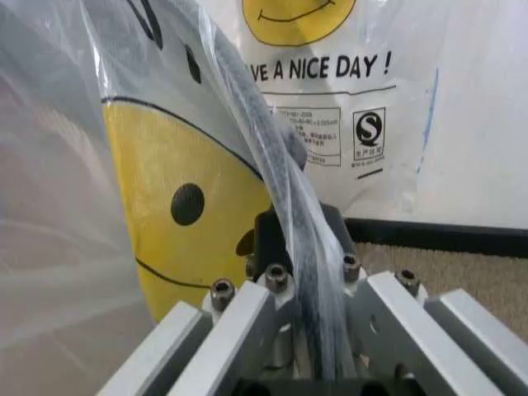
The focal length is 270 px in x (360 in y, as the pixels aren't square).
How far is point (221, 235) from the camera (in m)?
0.14
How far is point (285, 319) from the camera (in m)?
0.09
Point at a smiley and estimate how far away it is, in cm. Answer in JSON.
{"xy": [277, 22], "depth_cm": 36.6}
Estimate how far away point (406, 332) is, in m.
0.07
